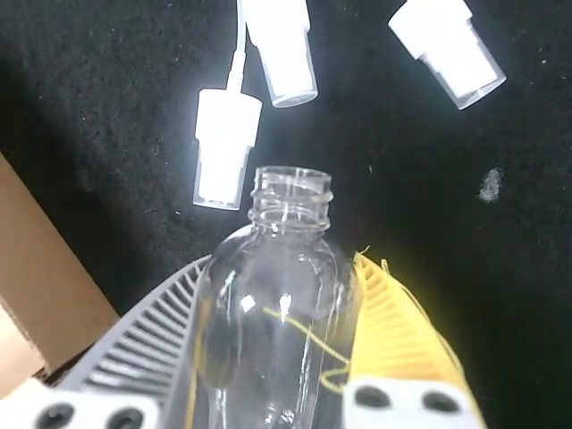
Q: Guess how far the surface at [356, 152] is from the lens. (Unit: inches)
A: 6.5 inches
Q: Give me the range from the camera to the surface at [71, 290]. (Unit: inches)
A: 6.4 inches
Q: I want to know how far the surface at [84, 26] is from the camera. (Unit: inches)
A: 7.2 inches
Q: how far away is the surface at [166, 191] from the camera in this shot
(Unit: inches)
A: 6.9 inches
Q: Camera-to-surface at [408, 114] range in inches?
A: 6.4 inches
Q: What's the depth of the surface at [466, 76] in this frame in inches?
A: 6.1 inches
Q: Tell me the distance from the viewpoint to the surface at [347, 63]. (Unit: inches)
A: 6.5 inches
